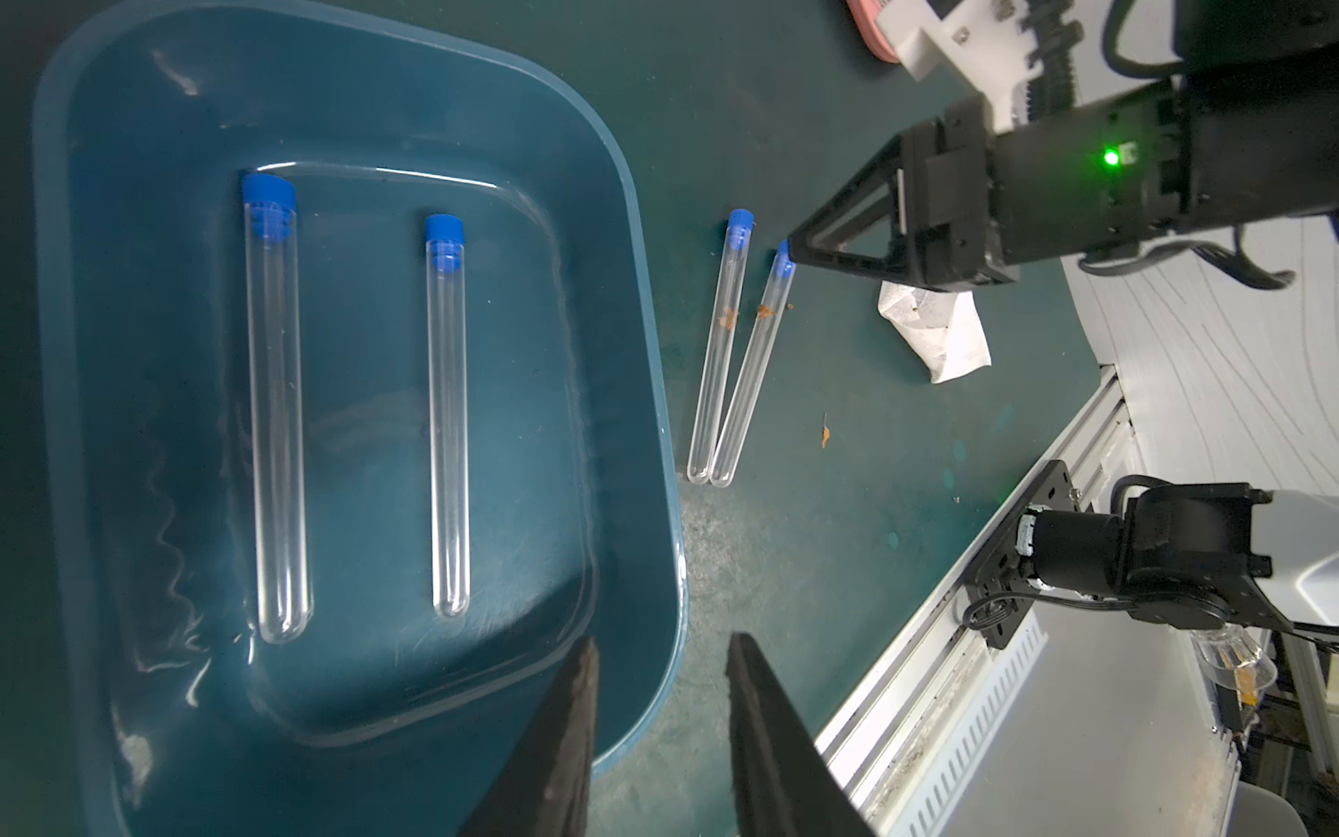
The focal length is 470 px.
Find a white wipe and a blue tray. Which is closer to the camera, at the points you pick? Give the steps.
White wipe: at (936, 321), depth ~ 34.6 cm
Blue tray: at (351, 730), depth ~ 17.7 cm
Comparison: 17.7 < 34.6
Closer to the camera: blue tray
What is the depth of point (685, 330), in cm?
27.4
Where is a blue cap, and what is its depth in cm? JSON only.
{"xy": [262, 187], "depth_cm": 17.3}
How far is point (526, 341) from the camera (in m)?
0.225
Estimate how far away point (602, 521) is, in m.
0.226
